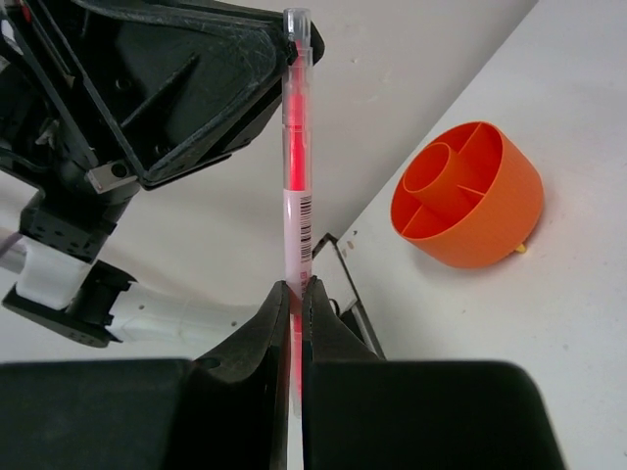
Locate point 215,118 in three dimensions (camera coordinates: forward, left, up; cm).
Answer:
(13.6, 3.5, 4.2)

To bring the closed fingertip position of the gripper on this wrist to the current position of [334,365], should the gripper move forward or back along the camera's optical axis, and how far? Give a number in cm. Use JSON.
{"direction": "back", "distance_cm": 11.5}

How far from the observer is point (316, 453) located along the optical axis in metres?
0.029

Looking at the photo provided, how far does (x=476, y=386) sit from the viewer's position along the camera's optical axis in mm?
32

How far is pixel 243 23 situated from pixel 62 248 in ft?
0.884

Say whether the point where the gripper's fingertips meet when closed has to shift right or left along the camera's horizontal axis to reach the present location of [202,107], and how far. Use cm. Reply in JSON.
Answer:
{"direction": "left", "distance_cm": 3.6}

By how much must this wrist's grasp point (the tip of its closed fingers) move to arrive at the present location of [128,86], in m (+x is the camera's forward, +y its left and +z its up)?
(0.003, 0.069, 0.079)

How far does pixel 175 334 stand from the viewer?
0.458 metres

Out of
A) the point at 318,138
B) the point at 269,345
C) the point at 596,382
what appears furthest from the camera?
the point at 318,138

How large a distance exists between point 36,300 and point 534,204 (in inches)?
20.66

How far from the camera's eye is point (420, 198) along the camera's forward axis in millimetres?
405

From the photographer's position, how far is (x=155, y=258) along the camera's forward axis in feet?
2.439

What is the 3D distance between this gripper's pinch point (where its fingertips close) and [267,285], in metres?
0.680

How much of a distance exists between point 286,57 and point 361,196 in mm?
641

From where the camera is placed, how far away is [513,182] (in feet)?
1.175

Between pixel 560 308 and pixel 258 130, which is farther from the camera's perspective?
pixel 560 308

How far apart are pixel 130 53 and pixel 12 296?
38.5cm

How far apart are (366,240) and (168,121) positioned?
1.719 ft

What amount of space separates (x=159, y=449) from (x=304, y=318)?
0.072m

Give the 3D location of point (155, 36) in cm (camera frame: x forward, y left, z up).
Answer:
(13.9, 5.8, 7.3)

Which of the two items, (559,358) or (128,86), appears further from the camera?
(559,358)

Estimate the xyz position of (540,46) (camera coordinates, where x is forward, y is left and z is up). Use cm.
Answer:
(53.4, -31.4, 26.7)

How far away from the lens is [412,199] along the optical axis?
44.4cm

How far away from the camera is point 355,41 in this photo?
2.007ft

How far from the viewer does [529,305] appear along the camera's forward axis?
14.45 inches

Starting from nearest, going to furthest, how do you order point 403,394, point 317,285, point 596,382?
point 403,394 → point 317,285 → point 596,382

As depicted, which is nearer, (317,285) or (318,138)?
(317,285)
